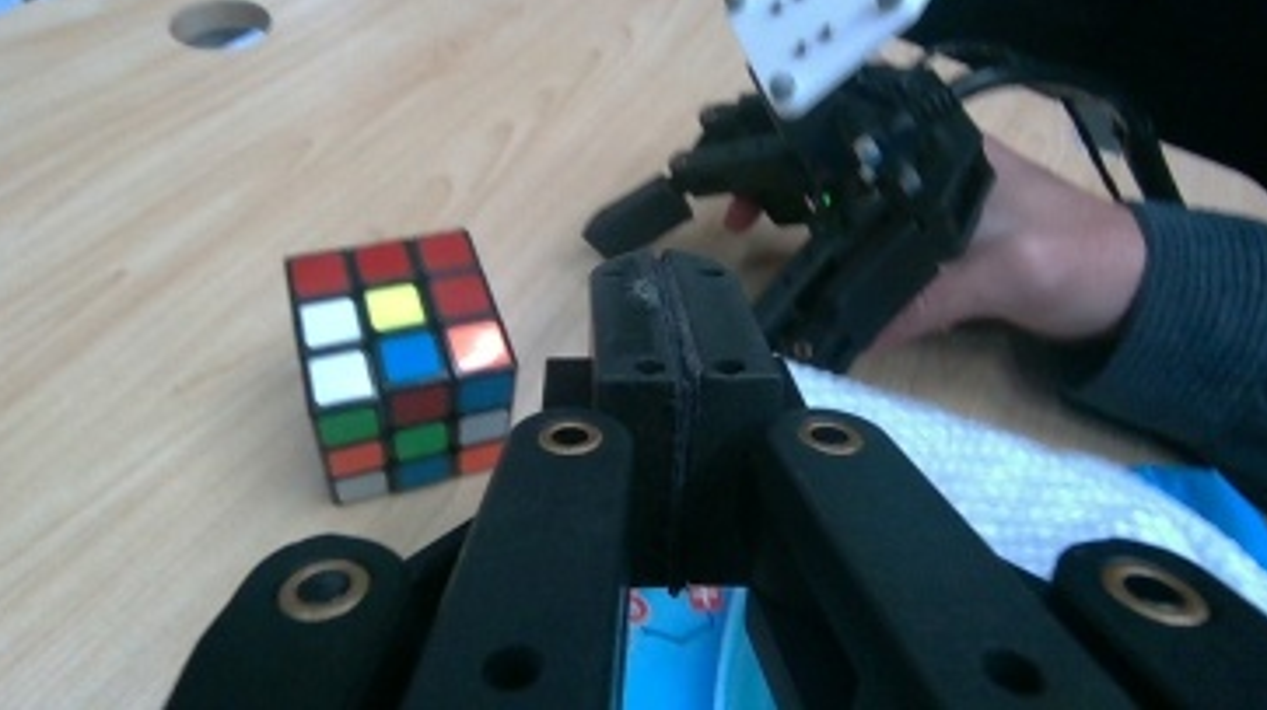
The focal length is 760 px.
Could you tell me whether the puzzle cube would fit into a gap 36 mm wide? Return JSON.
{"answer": false}
